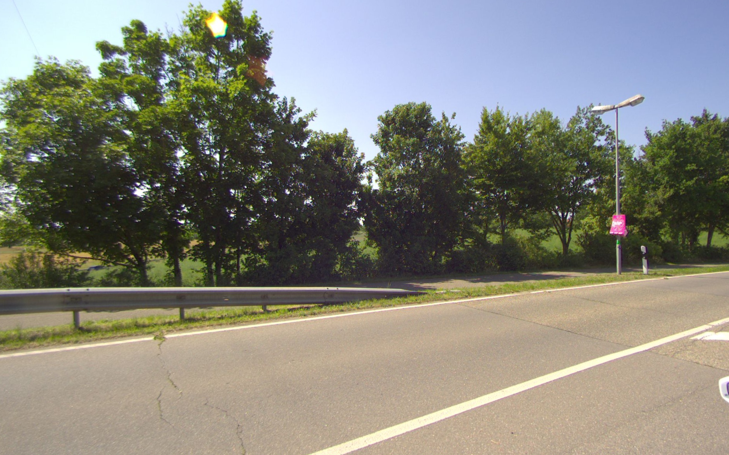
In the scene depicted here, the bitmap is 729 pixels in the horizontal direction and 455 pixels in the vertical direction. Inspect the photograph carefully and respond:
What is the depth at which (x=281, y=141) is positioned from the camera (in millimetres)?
13749

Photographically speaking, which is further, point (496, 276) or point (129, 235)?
point (496, 276)

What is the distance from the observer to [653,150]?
28513mm

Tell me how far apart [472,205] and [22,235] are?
17.6 m

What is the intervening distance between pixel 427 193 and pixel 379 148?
3.20 meters

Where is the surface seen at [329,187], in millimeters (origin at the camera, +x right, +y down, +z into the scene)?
(-1276, -1432, 14164)

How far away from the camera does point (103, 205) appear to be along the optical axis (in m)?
11.7

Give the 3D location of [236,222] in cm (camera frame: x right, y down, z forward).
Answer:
(-423, -18, 1270)

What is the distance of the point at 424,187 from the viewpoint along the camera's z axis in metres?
15.6

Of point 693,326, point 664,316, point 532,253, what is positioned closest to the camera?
point 693,326

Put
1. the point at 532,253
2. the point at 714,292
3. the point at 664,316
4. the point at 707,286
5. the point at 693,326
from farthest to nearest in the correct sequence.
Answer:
the point at 532,253
the point at 707,286
the point at 714,292
the point at 664,316
the point at 693,326

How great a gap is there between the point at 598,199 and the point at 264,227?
21.1 meters

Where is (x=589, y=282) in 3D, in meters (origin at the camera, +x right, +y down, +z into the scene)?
(6.55, 1.53, 11.09)

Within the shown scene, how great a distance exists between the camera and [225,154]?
13.3 metres

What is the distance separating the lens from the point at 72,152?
11650 mm

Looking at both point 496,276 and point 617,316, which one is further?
point 496,276

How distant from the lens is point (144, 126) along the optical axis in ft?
35.3

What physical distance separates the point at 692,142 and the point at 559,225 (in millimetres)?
16359

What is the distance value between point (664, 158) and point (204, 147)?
30.0m

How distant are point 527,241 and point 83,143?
18936mm

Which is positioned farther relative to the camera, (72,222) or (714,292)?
(72,222)

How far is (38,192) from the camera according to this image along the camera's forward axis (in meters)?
11.1

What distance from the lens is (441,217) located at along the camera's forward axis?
669 inches
